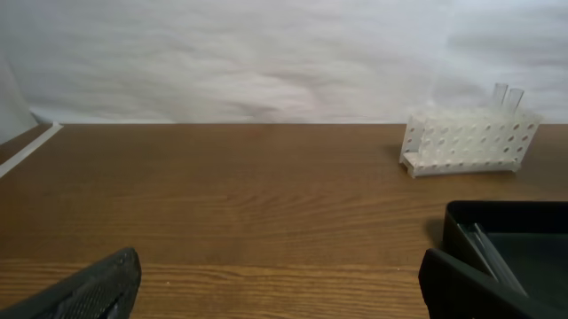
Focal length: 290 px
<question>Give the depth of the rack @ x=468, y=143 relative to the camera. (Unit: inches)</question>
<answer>16.8 inches</answer>
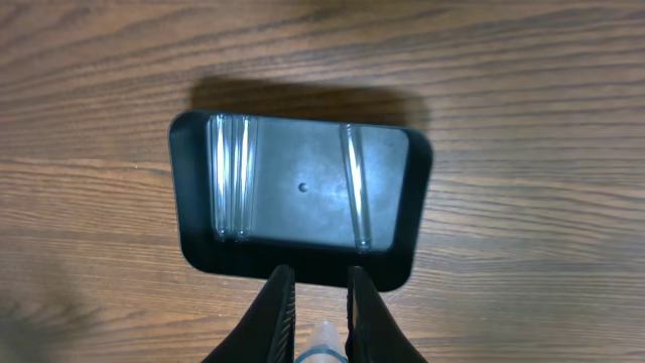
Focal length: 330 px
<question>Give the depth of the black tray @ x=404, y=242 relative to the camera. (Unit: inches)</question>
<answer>10.6 inches</answer>
